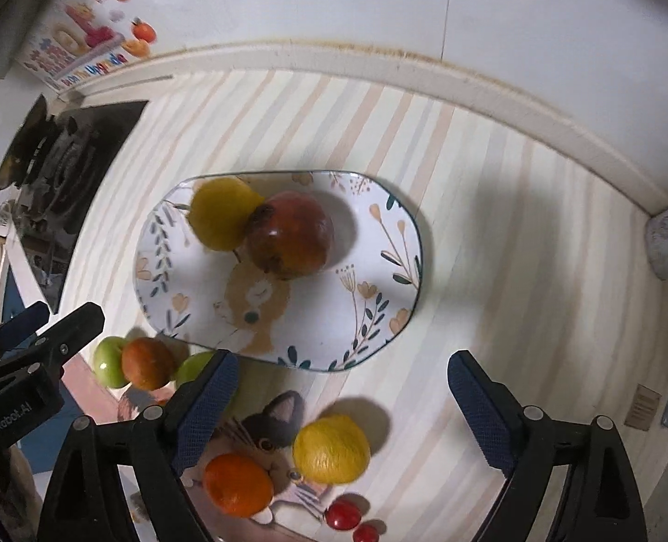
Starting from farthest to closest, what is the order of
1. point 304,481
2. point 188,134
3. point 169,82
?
1. point 169,82
2. point 188,134
3. point 304,481

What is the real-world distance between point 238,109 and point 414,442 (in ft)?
1.33

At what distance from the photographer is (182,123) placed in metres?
0.32

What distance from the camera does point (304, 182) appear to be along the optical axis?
23.8 cm

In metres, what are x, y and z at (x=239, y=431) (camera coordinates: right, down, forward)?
(-0.090, 0.151, 0.229)

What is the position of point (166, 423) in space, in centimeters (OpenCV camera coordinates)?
(-5.0, 4.5, 6.6)

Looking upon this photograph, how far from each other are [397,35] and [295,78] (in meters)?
0.14

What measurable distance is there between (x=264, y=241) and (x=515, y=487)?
0.608 ft

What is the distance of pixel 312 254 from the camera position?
19.4 centimetres

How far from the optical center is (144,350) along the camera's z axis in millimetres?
215

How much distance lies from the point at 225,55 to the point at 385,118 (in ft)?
0.83

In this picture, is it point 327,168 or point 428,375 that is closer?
point 428,375

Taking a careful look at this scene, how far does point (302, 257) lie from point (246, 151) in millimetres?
170

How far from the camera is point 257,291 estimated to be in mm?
243

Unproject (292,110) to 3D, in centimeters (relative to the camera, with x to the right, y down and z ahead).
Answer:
(-4.8, -18.2, 28.6)

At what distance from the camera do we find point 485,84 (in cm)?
20.8

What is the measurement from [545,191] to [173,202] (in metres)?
0.38

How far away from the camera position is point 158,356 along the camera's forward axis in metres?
0.22

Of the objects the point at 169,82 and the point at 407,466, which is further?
the point at 169,82

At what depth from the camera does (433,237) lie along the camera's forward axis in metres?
0.23

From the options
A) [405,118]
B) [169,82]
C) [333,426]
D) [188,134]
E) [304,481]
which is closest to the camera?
[333,426]

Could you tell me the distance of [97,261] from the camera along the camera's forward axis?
0.31 m

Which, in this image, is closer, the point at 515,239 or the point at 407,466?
the point at 407,466
